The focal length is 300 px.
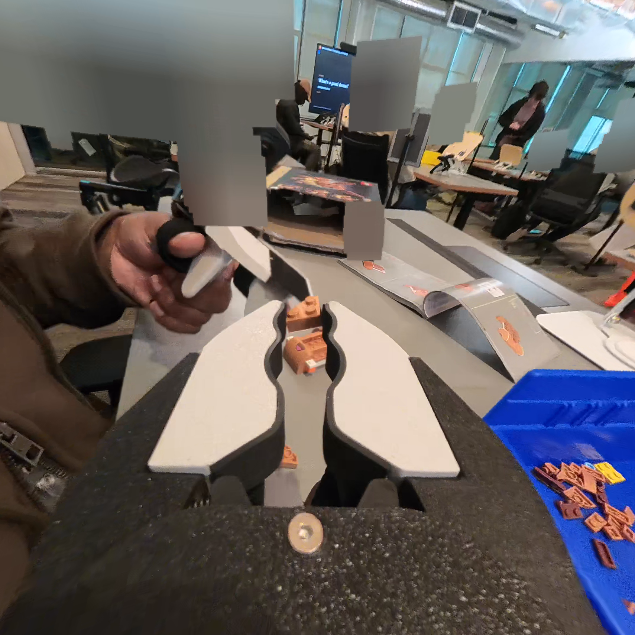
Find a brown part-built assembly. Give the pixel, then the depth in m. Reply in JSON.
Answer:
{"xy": [306, 353], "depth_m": 0.298}

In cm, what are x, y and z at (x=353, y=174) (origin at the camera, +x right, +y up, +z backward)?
(27.4, 111.0, -235.8)

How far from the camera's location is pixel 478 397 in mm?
321

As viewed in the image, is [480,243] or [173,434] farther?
[480,243]

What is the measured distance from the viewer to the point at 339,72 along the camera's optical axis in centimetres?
510.1

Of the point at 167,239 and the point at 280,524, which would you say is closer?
the point at 280,524

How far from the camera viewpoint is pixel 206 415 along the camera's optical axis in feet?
0.238

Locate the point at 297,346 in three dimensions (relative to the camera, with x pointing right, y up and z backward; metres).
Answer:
(-0.022, -0.030, -0.309)

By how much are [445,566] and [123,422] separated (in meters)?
0.072

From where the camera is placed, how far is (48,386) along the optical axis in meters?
0.229

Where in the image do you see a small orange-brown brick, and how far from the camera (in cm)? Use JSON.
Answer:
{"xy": [304, 313], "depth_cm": 13.5}

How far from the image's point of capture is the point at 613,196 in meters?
3.184

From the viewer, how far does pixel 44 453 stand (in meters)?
0.193

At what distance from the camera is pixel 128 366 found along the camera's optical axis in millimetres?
276

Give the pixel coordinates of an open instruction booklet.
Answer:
(451, 295)

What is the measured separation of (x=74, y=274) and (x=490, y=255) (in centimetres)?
77.4

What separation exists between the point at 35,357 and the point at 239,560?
0.931 ft

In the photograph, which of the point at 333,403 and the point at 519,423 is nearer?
the point at 333,403

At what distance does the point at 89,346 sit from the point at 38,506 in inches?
11.62

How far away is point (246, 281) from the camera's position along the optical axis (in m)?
0.253

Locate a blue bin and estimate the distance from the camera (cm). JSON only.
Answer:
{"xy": [528, 431], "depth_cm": 23.0}
